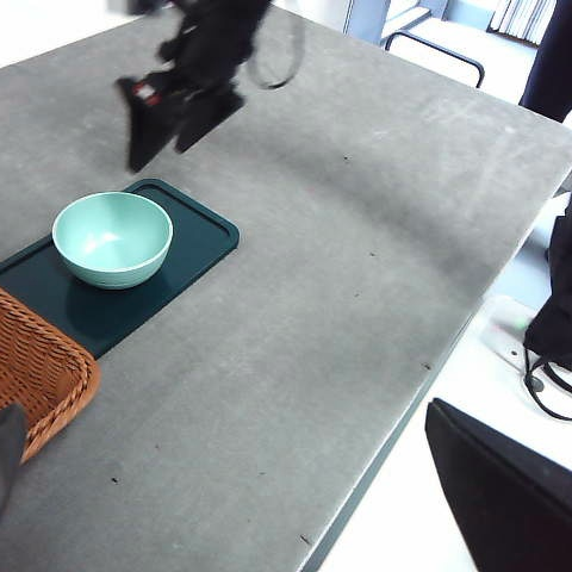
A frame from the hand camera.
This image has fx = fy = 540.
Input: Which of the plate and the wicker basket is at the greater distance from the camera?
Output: plate
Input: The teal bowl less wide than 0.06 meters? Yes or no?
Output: no
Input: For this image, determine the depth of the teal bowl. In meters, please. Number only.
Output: 0.614
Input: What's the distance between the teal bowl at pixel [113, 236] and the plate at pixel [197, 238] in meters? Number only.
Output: 0.098
